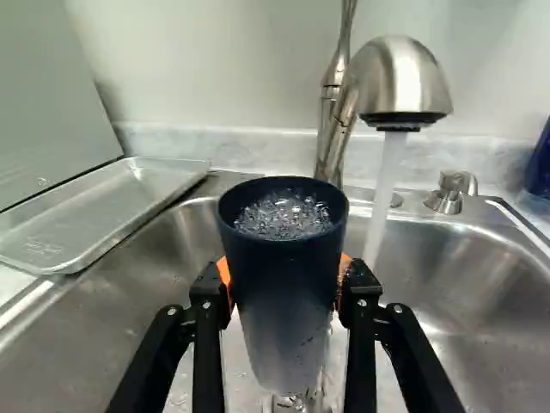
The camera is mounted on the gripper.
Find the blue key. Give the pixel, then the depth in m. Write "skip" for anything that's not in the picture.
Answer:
skip
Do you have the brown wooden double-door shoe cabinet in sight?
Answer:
no
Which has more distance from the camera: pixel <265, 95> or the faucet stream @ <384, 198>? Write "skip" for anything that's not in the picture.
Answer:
pixel <265, 95>
